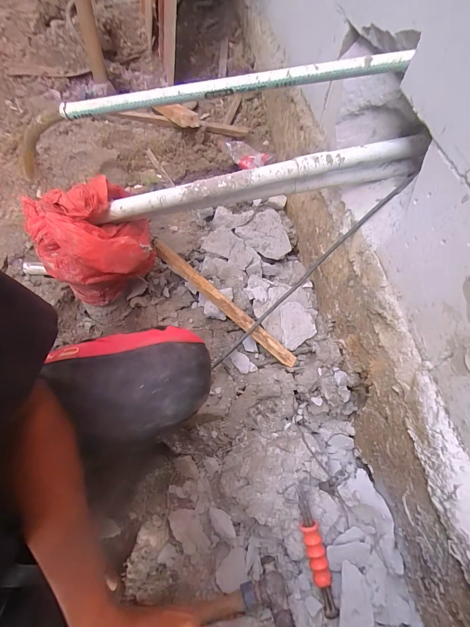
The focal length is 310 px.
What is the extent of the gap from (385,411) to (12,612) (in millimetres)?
549

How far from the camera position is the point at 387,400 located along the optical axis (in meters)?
0.523

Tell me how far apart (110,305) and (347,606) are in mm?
694

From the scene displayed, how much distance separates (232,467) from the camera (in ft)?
2.045

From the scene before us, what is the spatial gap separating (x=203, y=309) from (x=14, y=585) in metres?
0.507

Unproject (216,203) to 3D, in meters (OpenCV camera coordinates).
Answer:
(-0.035, -0.203, 0.575)

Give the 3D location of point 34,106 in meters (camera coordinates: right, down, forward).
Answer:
(-0.829, -0.853, 1.286)

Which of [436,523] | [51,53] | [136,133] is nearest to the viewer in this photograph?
[436,523]

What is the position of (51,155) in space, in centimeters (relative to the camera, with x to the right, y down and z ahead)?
(-57.2, -49.2, 96.7)

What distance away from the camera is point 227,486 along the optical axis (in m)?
0.584

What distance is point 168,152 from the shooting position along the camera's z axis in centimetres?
100.9

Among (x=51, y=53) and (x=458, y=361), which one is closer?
(x=458, y=361)

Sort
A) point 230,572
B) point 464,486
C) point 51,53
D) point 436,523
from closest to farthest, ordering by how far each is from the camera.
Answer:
point 464,486, point 436,523, point 230,572, point 51,53

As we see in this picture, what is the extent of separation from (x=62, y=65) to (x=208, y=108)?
34.25 inches

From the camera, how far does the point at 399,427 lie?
1.633 feet

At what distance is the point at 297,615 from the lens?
512 mm

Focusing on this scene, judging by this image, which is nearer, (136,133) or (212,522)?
(212,522)

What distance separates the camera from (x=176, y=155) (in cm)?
101.4

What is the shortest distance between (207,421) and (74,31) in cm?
187.8

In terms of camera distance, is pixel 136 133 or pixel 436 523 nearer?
pixel 436 523

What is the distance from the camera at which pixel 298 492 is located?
0.549 meters

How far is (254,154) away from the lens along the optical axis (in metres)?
1.014

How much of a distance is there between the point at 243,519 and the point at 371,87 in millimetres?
829
